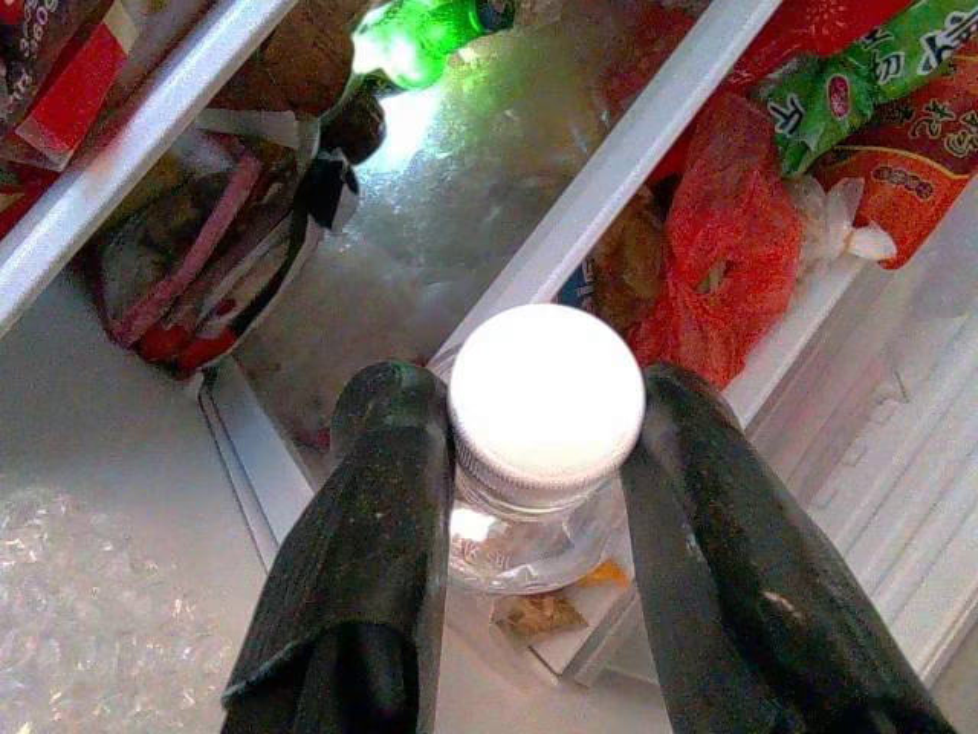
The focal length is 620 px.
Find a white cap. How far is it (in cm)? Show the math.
Location: (544, 390)
Endpoints: (547, 305), (547, 509)
Span in the image = 509 - 305 = 204 px
Real span ~ 3.1 cm
Depth = focal length * real span / span in the image = 620 * 3.1 / 204 = 9.4 cm
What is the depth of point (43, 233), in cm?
17.1
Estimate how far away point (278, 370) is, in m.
0.492
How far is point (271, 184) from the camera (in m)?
0.455
